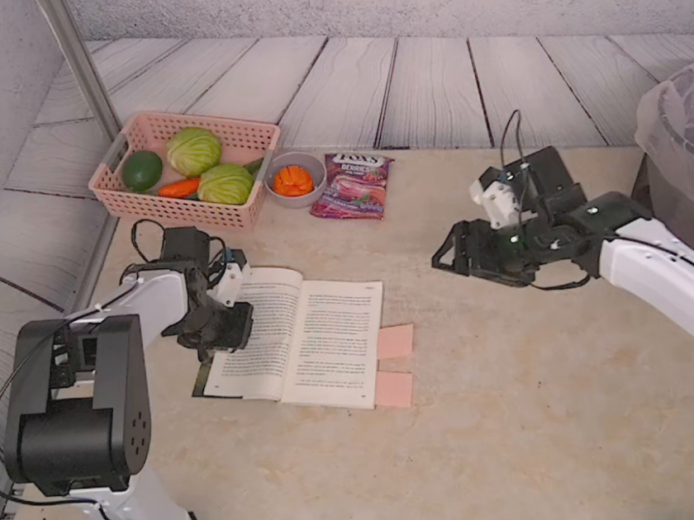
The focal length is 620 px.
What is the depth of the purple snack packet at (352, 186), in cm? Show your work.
Endpoints: (320, 184), (384, 189)
Real size ≈ 11.7 cm
Apparent size = √((384 − 320)² + (189 − 184)²) = 64 px
Distance from the camera = focal length × real size ÷ apparent size = 620 × 11.7 ÷ 64 = 113.3 cm
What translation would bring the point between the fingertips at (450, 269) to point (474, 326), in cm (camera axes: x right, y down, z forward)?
5.3, 10.8, 14.6
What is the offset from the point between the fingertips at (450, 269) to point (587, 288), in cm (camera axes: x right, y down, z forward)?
13.7, 0.4, -14.7
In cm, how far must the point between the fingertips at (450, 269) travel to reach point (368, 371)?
21.2
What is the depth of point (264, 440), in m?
0.874
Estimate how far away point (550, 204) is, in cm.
67.0
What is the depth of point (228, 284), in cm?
90.5
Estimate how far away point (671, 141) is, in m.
0.894
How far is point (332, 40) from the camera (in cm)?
108.5
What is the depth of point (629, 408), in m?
0.903
